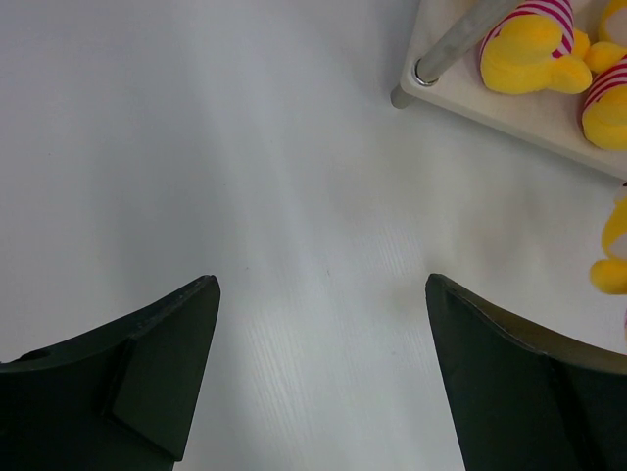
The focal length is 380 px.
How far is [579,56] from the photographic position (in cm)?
37.3

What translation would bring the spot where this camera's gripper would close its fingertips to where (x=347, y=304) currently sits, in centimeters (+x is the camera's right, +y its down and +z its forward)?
(3.0, 5.5, 26.7)

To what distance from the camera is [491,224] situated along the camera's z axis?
46.1 cm

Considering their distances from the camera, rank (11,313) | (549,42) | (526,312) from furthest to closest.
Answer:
(526,312) → (11,313) → (549,42)

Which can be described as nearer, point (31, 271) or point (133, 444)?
point (133, 444)

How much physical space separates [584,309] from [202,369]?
520mm

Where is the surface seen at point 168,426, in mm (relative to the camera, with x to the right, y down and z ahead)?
(-40, 51, 102)

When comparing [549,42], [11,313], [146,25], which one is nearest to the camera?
[549,42]

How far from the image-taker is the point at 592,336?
0.48 metres

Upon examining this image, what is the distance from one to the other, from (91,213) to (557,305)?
1.778 ft

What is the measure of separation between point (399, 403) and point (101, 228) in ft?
1.19

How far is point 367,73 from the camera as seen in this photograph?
43.9cm

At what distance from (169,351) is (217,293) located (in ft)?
0.15

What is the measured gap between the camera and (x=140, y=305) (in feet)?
1.23

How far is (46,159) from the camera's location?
363mm

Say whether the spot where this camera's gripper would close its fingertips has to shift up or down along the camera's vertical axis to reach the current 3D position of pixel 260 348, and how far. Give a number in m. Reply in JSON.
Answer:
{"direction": "down", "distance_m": 0.097}

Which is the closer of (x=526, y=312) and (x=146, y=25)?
(x=146, y=25)

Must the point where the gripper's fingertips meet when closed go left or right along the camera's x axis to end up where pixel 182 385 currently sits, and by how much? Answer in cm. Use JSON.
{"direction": "left", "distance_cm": 4.1}

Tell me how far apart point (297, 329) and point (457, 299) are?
307 mm

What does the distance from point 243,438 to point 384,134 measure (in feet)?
1.18

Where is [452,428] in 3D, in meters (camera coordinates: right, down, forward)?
(0.153, 0.219, 0.434)

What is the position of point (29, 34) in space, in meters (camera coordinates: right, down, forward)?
(-0.279, -0.194, 0.367)

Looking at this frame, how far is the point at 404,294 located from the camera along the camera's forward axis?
1.416 ft

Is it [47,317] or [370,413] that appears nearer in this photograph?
[47,317]

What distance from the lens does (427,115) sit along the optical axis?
452 millimetres

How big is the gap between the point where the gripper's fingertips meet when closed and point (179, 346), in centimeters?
5.8

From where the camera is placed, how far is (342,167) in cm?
42.5
